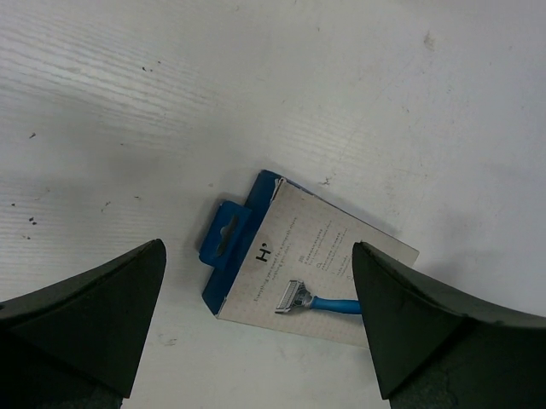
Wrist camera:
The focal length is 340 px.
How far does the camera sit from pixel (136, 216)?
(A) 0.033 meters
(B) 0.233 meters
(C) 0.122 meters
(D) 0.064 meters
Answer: (B) 0.233 meters
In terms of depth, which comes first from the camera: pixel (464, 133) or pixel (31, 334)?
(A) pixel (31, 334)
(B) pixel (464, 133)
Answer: (A) pixel (31, 334)
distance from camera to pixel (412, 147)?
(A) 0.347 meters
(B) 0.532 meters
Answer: (A) 0.347 meters
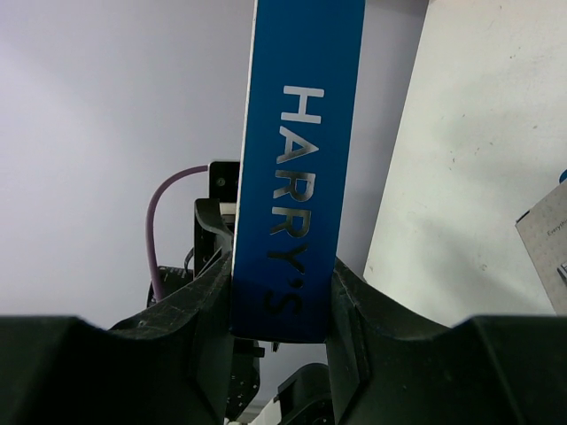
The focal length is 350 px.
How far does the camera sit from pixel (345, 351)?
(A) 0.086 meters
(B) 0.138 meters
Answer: (A) 0.086 meters
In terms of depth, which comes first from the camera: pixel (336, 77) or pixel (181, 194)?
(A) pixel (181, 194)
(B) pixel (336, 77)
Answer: (B) pixel (336, 77)
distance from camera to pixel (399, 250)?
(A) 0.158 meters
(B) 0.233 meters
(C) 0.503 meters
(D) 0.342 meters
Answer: (C) 0.503 meters
